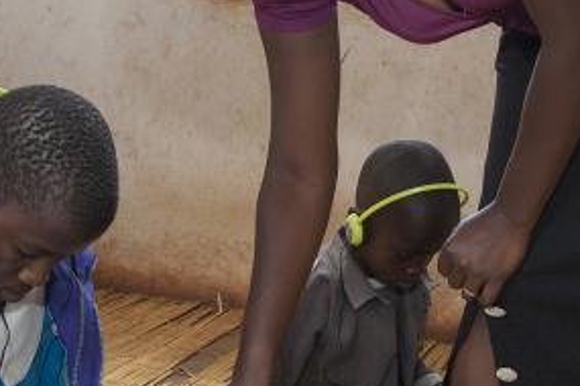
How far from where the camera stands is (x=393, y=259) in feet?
6.85

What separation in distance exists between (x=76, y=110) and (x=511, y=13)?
0.53m

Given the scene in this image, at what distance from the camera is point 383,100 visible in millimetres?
3257

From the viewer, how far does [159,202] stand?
361 cm

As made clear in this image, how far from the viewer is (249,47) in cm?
342

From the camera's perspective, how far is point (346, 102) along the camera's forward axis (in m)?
3.31

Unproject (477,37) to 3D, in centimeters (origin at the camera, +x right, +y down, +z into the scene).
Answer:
(56, -47, 310)

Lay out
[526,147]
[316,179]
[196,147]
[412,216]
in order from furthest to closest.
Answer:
1. [196,147]
2. [412,216]
3. [316,179]
4. [526,147]

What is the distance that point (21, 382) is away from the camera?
133cm

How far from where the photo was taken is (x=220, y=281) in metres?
3.53

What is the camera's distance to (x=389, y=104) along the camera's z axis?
3.25 metres

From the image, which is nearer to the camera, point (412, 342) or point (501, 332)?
point (501, 332)

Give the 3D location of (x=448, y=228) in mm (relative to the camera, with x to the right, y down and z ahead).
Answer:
(318, 71, 2075)

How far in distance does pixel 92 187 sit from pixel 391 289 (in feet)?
3.71

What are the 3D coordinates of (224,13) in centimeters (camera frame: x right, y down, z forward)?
(-22, -60, 344)

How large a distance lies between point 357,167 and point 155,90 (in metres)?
0.77

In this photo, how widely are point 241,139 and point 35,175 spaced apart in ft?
7.73

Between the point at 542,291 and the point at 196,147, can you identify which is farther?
the point at 196,147

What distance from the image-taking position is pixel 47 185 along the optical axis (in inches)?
44.3

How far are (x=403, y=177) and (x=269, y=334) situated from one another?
0.73m

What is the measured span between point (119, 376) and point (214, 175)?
0.97m

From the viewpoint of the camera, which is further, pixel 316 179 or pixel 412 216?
pixel 412 216

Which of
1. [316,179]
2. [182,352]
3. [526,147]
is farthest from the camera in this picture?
[182,352]
